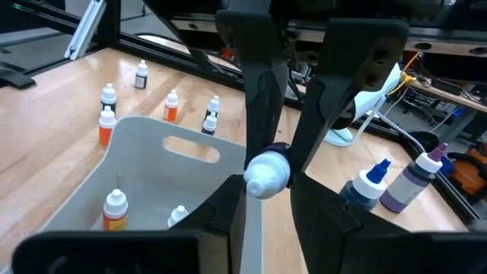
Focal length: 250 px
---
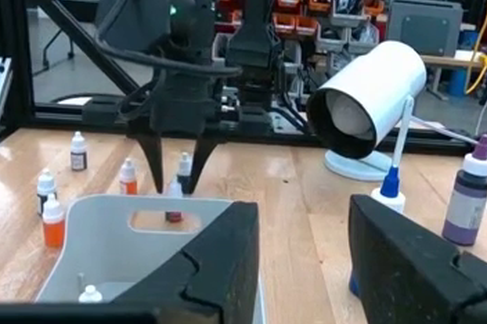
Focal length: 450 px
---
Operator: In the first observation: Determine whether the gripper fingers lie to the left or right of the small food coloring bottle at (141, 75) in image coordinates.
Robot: Right
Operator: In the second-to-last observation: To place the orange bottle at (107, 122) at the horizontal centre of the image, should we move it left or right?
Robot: Right
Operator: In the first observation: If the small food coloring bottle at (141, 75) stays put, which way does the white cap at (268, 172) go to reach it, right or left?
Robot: Left
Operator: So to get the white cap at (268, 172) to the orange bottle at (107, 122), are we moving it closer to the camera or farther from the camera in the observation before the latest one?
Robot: Farther
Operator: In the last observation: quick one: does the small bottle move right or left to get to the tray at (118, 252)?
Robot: Left
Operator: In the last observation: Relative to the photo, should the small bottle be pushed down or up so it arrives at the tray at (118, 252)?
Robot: Down
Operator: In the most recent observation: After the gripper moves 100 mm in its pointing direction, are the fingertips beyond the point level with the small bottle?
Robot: No
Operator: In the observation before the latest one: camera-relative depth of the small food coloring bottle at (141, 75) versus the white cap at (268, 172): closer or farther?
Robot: Farther
